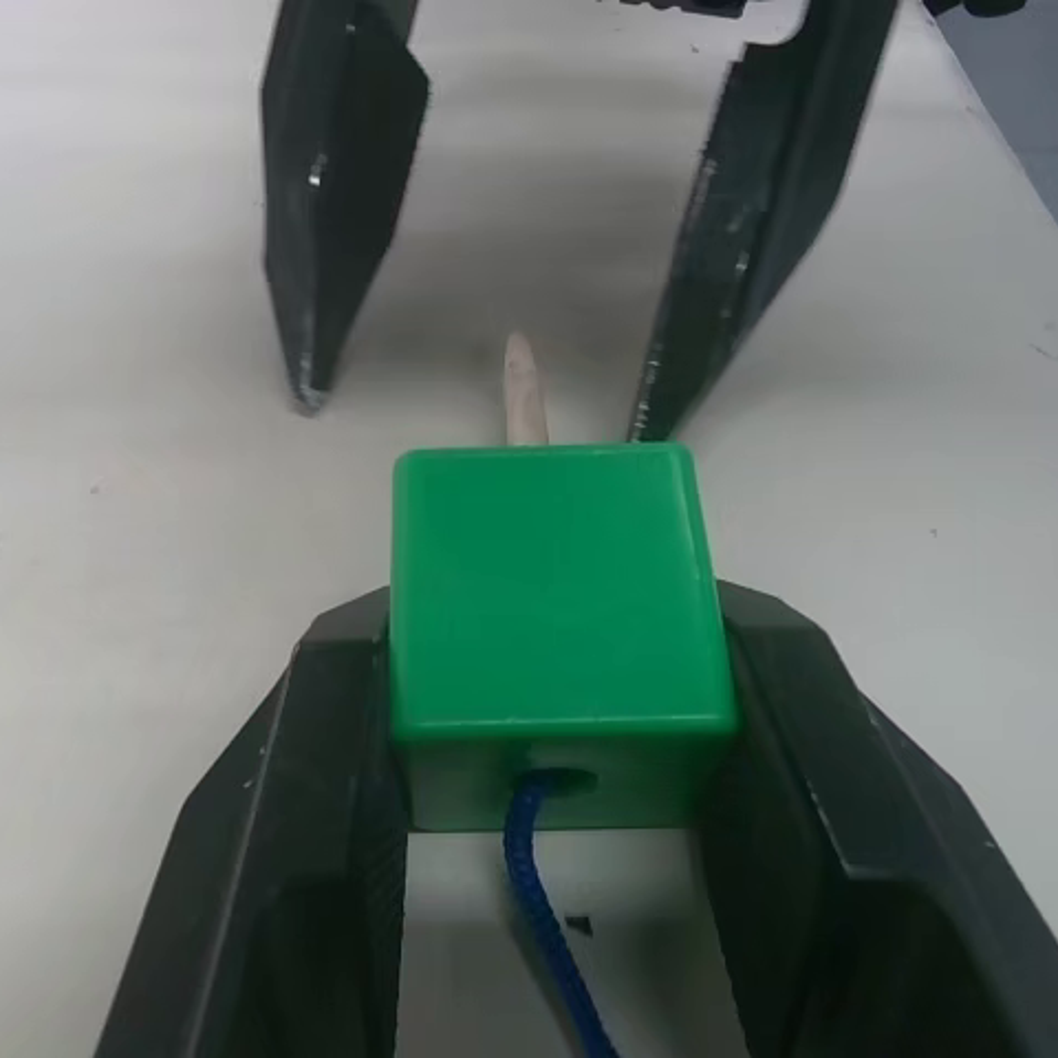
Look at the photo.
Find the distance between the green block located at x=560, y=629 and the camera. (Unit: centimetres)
Roughly 7.4 centimetres from the viewpoint.
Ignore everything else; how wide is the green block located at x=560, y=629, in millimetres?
29 millimetres wide.
